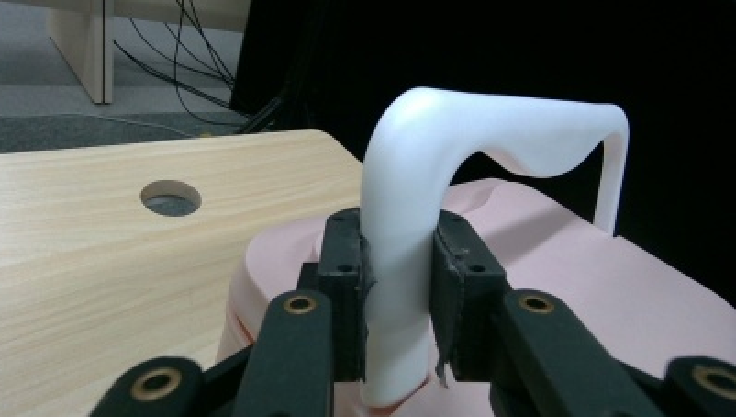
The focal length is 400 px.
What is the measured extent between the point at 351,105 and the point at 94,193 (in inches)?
45.55

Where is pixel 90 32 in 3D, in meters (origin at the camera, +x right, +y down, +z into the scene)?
(-0.893, -0.568, 1.264)

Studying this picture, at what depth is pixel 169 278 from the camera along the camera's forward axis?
0.290 m

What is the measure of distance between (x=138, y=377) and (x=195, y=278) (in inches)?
10.40

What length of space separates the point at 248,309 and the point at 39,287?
0.205 m

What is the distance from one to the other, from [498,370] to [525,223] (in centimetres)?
16.2

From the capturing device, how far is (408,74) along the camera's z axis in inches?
47.12

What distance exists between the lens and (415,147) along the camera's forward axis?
86 millimetres

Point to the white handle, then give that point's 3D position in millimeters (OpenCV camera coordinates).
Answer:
[404,232], at (8, 5, 90)

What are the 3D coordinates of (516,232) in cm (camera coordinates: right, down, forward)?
(7.9, 1.3, 21.3)

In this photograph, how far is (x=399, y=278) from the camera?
9.3cm

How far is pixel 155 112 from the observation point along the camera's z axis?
4.824 ft

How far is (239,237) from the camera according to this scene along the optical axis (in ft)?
1.137

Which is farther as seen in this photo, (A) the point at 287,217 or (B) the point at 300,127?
(B) the point at 300,127

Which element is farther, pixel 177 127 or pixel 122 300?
pixel 177 127

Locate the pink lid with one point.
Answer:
[615,287]

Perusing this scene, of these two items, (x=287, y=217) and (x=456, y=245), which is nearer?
(x=456, y=245)

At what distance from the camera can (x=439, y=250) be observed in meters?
0.087

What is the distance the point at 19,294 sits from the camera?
0.789 feet
